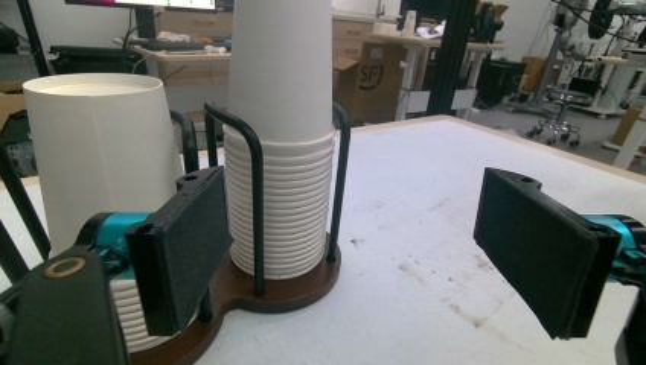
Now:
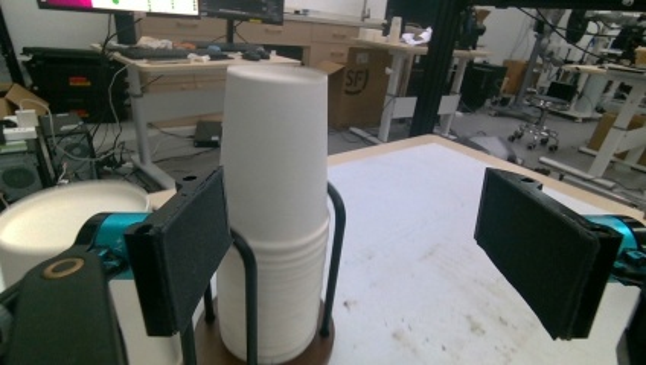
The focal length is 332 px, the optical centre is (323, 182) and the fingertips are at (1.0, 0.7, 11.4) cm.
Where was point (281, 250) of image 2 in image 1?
[286, 150]
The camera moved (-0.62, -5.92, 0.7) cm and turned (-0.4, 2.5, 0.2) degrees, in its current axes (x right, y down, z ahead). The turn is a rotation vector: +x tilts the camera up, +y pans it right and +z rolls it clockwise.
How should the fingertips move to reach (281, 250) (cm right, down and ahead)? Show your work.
Same point in image 1: (286, 150)
Lens distortion: small
Without the rotation = (286, 150) rotated by (0.4, -2.5, -0.2) degrees = (271, 148)
Disparity in y = 148 − 250 = -102 px
Pixels from centre = 148 − 182 = -34 px
Depth = (focal length × move down − pixels from centre × move ahead) / disparity = (332 × (-5.92) − (-34) × 0.7) / (-102) = (-1965.44 − (-23.8)) / (-102) = -1941.64 / (-102) = 19.0 cm
Right of the camera = (x − centre x) × depth / focal length = (281 − 323) × 19.0 / 332 = -2.4 cm
Down from the camera = (y − centre y) × depth / focal length = (250 − 182) × 19.0 / 332 = 3.9 cm
From the fingertips = (right, down, depth) − fingertips = (-2.4, 3.9, 19.0) − (1.0, 0.7, 11.4) = (-3.4, 3.2, 7.6) cm
Would closing now pinch that exact spot? no
